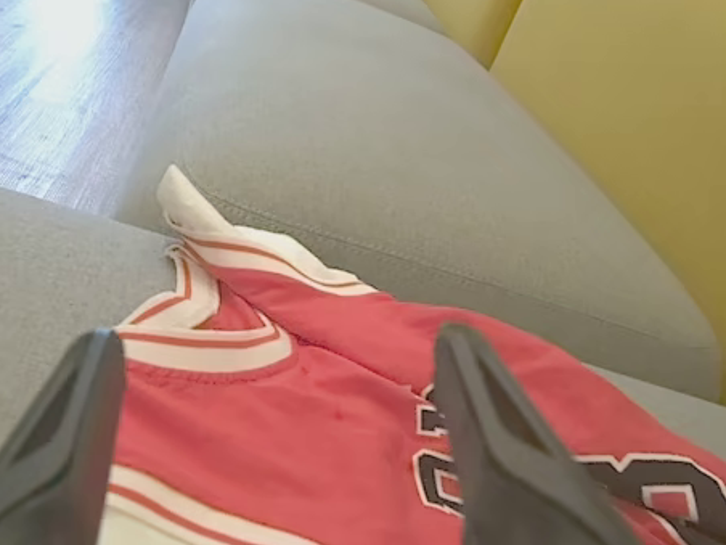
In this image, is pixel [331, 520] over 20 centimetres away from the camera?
yes
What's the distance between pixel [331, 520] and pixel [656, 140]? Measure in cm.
roughly 89.4 centimetres
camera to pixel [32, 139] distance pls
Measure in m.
roughly 1.326 metres
